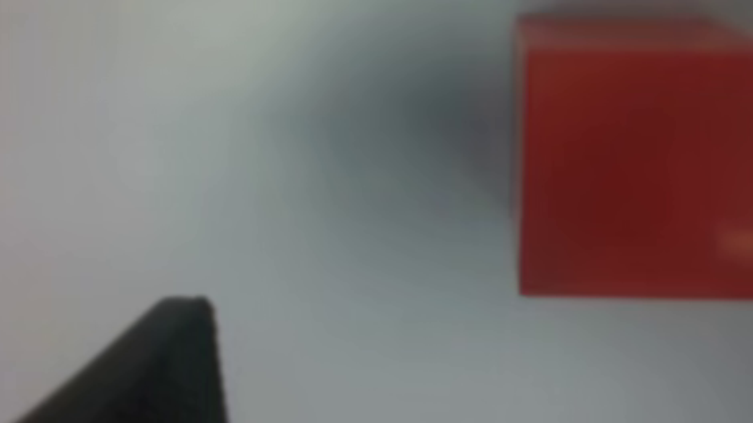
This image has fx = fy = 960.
Should the hand be moved left or right to match up with the red block? -> right
What is the remaining forward travel for the fingers to reach the red block? -> 2.9 centimeters
Find the gripper-frame vertical offset from the pointing axis to the red block. -> up 1.1 centimeters
